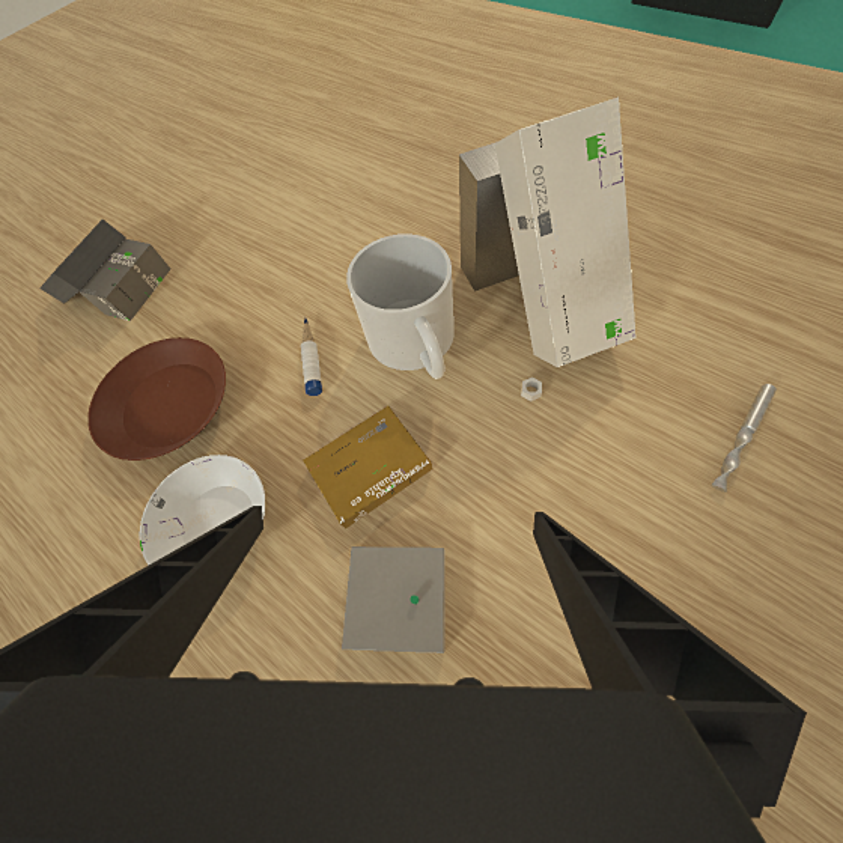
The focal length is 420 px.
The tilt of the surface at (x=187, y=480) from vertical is 40°.
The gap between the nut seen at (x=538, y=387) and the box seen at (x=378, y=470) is 97 mm.
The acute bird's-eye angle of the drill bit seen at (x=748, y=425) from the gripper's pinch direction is 54°.
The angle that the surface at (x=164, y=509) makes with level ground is 50°.
